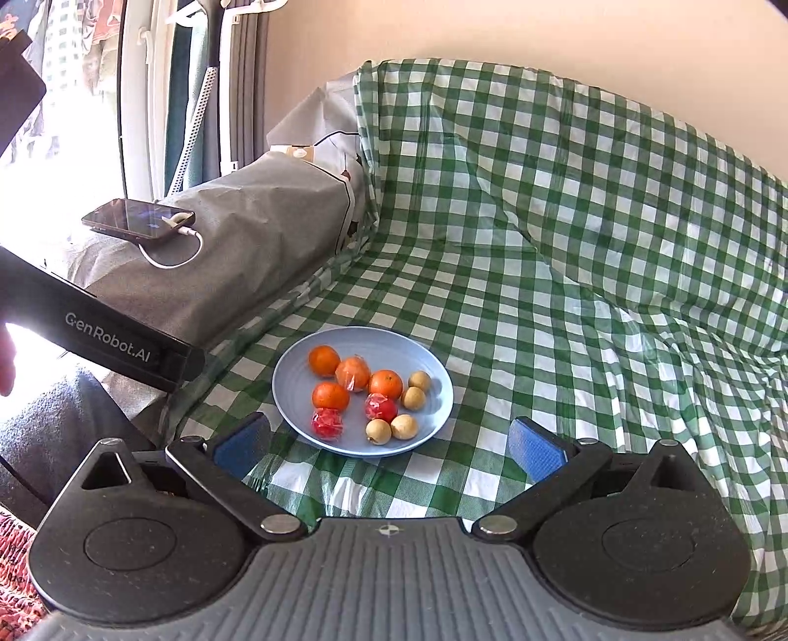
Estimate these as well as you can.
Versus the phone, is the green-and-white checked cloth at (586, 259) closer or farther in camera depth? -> farther
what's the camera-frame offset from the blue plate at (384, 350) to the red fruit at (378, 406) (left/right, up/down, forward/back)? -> left by 0.4 cm, down by 5.0 cm and back by 10.0 cm
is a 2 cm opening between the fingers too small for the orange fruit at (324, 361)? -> yes
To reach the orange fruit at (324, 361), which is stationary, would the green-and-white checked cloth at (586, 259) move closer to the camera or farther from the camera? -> closer
